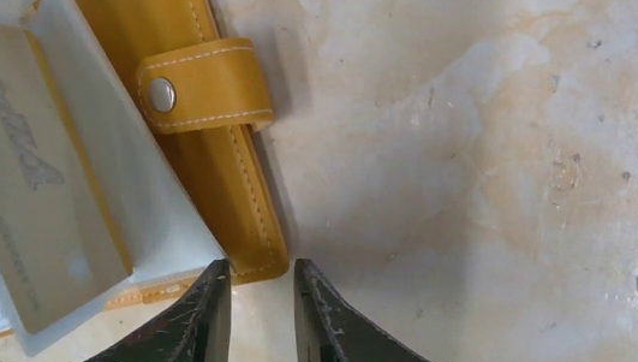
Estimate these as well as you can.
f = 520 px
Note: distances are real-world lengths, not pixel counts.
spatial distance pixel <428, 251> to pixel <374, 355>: 2.4 inches
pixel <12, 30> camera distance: 5.5 inches
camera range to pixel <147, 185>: 5.7 inches
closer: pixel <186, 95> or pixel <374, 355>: pixel <374, 355>
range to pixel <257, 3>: 5.7 inches
